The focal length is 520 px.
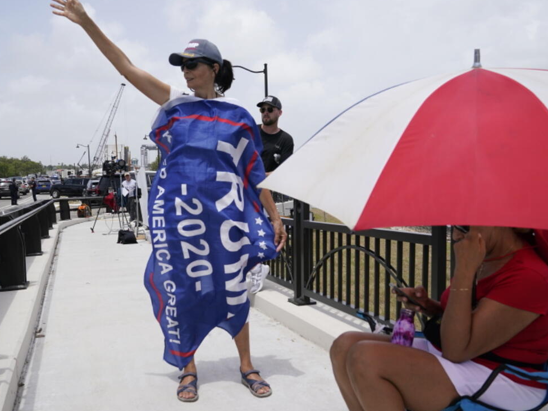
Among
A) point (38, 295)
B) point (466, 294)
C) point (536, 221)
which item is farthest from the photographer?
point (38, 295)

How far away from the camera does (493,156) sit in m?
1.44

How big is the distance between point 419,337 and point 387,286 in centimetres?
139

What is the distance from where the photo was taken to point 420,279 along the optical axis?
7455mm

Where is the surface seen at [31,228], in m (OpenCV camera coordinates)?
(-3.43, 0.33, 7.33)

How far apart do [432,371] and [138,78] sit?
7.02 feet

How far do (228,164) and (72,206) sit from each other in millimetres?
31078

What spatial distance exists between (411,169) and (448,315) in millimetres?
569

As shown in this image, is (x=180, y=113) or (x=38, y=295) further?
(x=38, y=295)

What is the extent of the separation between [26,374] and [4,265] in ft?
5.99

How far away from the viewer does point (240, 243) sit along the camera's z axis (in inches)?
119

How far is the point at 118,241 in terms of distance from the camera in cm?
1072

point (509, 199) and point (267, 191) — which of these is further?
point (267, 191)

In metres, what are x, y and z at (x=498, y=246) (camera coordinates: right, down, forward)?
(0.79, 0.14, 1.86)

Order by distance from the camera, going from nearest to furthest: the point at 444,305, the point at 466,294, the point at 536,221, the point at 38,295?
1. the point at 536,221
2. the point at 466,294
3. the point at 444,305
4. the point at 38,295

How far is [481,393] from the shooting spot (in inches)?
68.2

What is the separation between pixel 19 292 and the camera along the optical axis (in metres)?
4.80

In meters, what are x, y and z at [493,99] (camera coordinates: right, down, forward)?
(0.65, -0.32, 1.57)

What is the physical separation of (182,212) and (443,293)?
4.70 ft

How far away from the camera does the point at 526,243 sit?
186 cm

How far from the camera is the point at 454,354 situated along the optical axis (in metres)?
1.78

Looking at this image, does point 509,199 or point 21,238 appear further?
point 21,238

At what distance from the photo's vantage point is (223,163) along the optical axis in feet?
9.63
